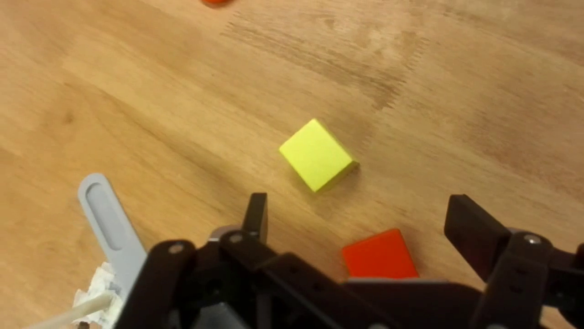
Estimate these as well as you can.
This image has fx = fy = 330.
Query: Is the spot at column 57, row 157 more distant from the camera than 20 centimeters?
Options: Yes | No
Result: Yes
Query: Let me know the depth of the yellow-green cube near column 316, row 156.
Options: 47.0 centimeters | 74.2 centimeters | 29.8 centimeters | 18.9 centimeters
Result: 18.9 centimeters
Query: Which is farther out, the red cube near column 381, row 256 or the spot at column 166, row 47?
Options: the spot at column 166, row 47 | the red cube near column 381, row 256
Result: the spot at column 166, row 47
